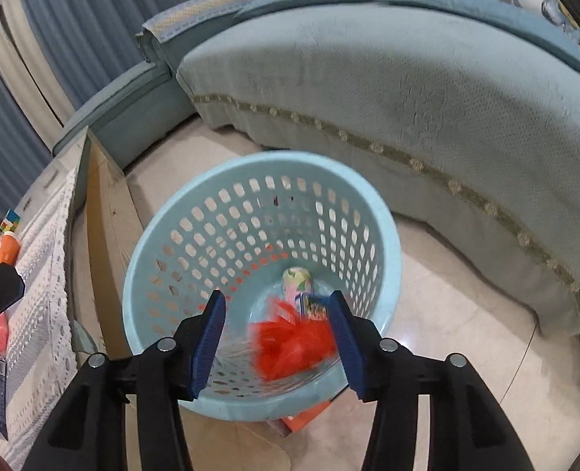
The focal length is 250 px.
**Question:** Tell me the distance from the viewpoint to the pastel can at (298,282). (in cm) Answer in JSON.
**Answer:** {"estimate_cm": 39.7}

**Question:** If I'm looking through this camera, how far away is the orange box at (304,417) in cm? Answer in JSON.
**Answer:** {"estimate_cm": 32.6}

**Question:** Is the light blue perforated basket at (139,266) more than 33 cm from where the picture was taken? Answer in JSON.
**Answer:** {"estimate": false}

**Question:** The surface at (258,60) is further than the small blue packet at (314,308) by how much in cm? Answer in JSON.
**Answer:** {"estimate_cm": 12.3}

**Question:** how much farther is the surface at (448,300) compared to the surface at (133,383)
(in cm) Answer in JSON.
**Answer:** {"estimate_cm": 36.7}

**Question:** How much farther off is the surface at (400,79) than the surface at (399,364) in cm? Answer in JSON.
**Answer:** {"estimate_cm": 22.9}

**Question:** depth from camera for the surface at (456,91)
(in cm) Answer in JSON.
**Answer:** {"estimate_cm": 23.8}

